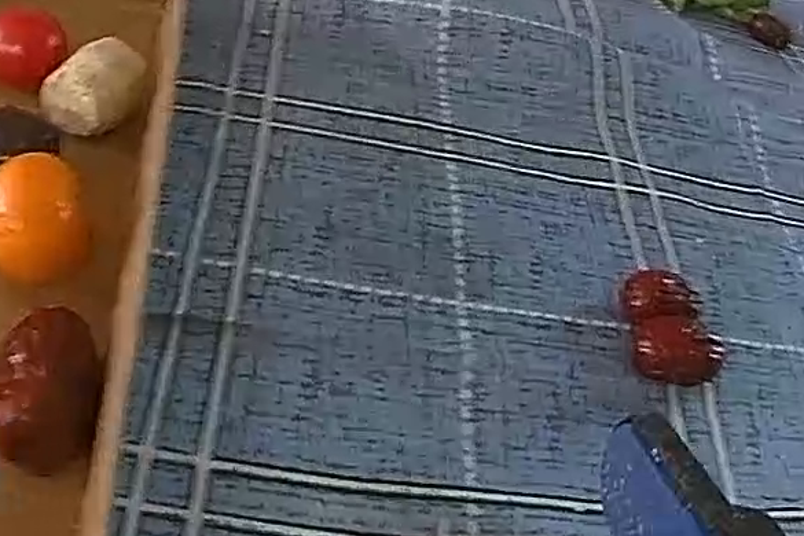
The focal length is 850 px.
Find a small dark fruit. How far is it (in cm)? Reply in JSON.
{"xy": [17, 135], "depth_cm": 24.9}
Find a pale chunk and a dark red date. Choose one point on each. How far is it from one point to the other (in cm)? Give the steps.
Pale chunk: at (96, 87), depth ≈ 26.9 cm
Dark red date: at (44, 389), depth ≈ 18.4 cm
Offset in the image plane ≈ 7.9 cm
Depth offset = 26.9 − 18.4 = 8.5 cm
Distance = √(offset in the image plane² + depth offset²) = √(7.9² + 8.5²) = 11.6 cm
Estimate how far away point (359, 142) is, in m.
0.311
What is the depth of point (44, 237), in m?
0.215
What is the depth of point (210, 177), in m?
0.283
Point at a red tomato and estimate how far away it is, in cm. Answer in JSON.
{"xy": [24, 46], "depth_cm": 27.8}
